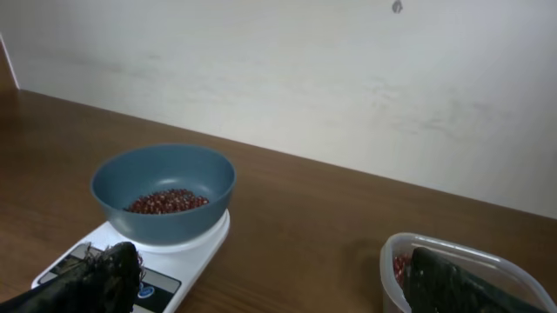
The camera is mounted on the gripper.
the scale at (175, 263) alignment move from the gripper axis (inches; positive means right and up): [-4.7, -7.1]
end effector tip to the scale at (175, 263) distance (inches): 10.9
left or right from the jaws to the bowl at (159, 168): left
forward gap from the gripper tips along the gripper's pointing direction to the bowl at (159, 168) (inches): 11.8
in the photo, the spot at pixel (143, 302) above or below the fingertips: below
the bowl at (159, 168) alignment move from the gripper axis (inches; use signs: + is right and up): [-6.9, -4.7]
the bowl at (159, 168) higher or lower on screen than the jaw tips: higher
